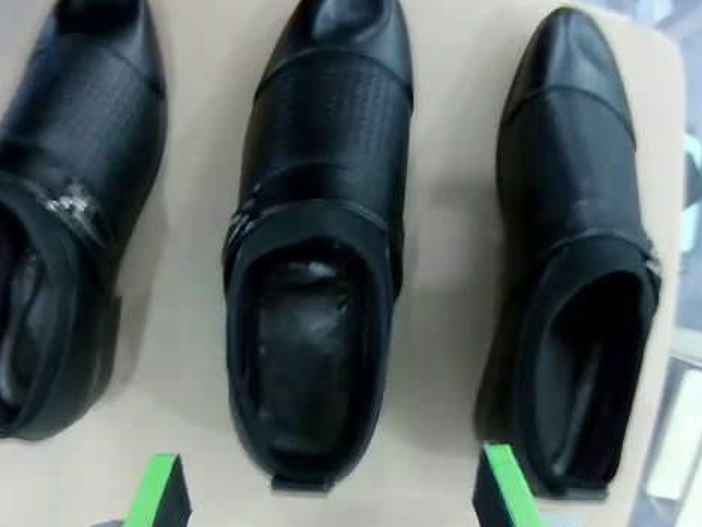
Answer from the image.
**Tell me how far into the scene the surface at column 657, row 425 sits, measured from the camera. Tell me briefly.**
Relative to the camera, the surface at column 657, row 425 sits at a depth of 1227mm.

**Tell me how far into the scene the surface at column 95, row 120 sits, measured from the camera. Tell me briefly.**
Relative to the camera, the surface at column 95, row 120 sits at a depth of 251mm.

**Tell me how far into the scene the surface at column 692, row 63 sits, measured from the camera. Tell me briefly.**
Relative to the camera, the surface at column 692, row 63 sits at a depth of 1236mm.

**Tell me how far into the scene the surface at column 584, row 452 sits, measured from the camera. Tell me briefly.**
Relative to the camera, the surface at column 584, row 452 sits at a depth of 240mm.

